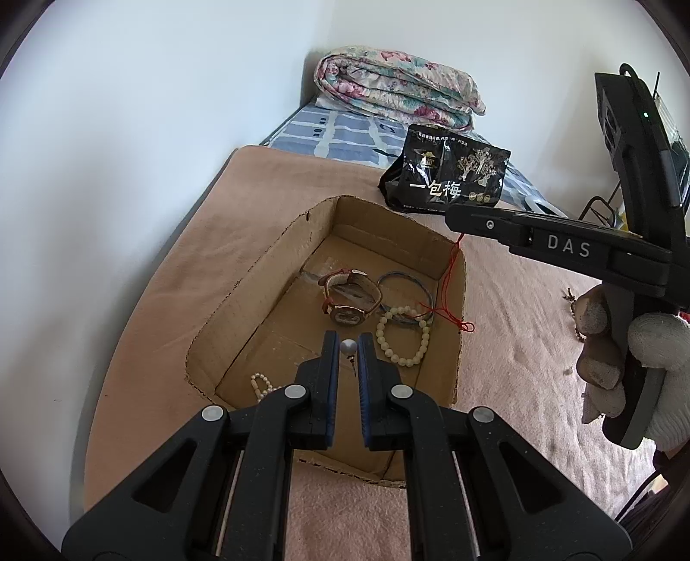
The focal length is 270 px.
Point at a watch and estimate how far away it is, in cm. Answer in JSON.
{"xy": [343, 314], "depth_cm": 24.5}
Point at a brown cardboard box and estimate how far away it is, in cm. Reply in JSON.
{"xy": [269, 326], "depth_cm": 23.8}
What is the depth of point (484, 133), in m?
1.39
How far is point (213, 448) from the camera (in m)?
0.05
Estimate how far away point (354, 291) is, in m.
0.28
